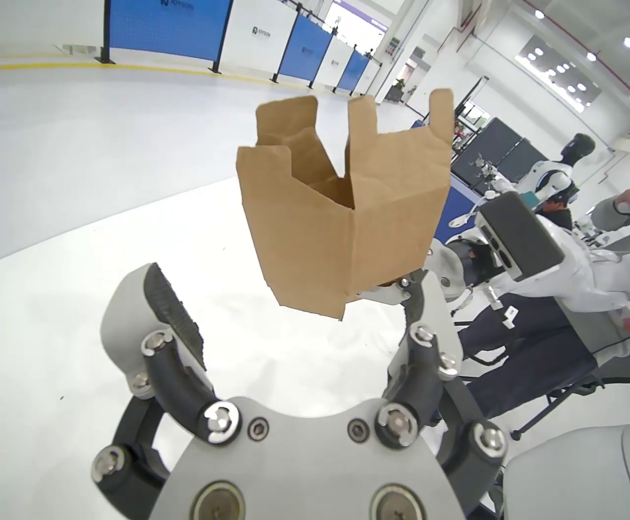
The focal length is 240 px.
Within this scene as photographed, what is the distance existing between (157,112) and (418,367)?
2446 millimetres

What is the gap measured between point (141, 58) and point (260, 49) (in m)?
1.731

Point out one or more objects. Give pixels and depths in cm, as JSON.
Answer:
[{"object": "carton", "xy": [339, 217], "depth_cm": 15.9}]

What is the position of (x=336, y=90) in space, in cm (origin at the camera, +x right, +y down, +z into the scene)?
(72.5, -413.3, 544.2)

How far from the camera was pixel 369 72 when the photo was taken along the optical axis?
18.865 feet

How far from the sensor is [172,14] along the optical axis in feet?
6.805

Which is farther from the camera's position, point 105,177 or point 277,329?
point 105,177

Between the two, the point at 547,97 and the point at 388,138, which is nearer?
the point at 388,138

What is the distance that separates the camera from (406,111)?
20.626 ft

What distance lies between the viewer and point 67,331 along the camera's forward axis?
0.801 ft

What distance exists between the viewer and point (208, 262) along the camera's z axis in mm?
386

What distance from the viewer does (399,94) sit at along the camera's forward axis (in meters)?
6.283

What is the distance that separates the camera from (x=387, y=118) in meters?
5.603

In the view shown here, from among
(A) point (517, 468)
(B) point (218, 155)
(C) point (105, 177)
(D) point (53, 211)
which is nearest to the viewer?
(A) point (517, 468)

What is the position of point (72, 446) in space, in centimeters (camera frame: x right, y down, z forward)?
(-21.6, 16.7, 19.2)

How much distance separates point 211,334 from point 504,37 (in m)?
8.289

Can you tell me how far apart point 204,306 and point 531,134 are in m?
8.145

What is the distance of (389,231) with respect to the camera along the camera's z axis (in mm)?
177
